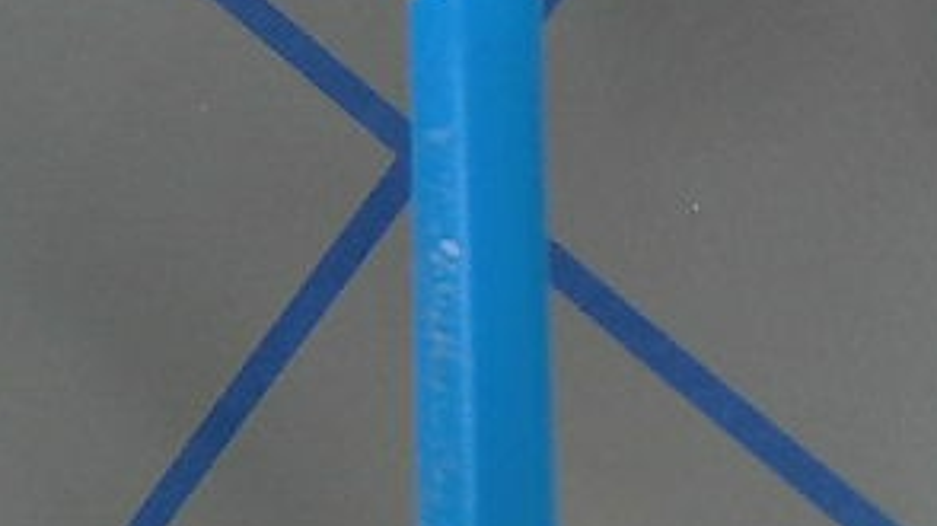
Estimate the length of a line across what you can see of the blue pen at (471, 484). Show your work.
Physical size ≈ 1.4 cm
Opposite edges: (419, 486), (552, 483)
Size in the image = √((552 - 419)² + (486 - 483)²) = 133 px
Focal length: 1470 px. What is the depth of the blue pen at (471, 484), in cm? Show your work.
Distance = focal length · physical size / size in the image = 1470 · 1.4 / 133 = 15.5 cm
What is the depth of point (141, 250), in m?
0.439
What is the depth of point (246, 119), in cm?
41.8
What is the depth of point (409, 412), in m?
0.413
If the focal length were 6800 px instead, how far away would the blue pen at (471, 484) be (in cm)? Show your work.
Distance = focal length · physical size / size in the image = 6800 · 1.4 / 133 = 71.6 cm
